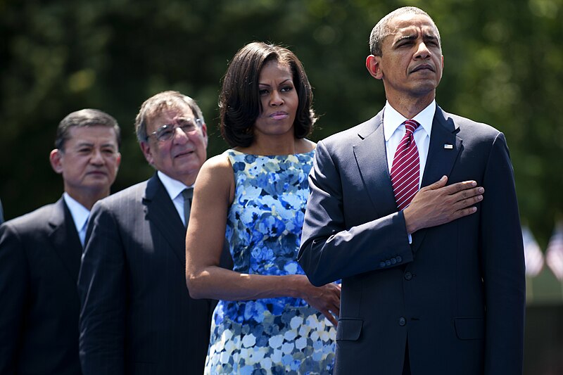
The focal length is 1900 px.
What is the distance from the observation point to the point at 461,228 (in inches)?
275

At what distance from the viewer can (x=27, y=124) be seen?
3187cm

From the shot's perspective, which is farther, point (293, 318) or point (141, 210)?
point (141, 210)

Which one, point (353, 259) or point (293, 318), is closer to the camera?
point (353, 259)

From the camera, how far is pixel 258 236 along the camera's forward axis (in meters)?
8.77

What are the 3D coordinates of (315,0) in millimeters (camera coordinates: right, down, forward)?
(690, -3783, 38500)

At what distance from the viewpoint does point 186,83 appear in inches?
1352

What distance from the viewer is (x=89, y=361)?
10000 millimetres

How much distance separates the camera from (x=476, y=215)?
7.01 metres

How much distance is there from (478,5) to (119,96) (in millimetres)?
20019

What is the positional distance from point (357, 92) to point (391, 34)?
27599 mm

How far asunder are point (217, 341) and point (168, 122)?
2.36 metres

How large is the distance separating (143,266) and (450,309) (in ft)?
11.4

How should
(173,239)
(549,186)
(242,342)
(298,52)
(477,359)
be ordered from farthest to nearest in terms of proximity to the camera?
(549,186) > (298,52) > (173,239) > (242,342) > (477,359)

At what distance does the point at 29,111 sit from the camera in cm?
3122

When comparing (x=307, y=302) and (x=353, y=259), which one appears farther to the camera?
(x=307, y=302)

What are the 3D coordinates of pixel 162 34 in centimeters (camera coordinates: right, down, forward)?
(-215, -278, 3456)

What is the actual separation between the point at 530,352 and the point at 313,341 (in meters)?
31.7

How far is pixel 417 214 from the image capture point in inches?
271

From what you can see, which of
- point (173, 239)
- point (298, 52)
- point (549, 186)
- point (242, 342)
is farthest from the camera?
point (549, 186)

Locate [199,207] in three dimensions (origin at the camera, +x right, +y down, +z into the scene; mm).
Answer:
(-377, 94, 8758)

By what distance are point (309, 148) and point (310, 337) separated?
3.65ft

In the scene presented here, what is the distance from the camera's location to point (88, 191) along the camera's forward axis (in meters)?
12.5
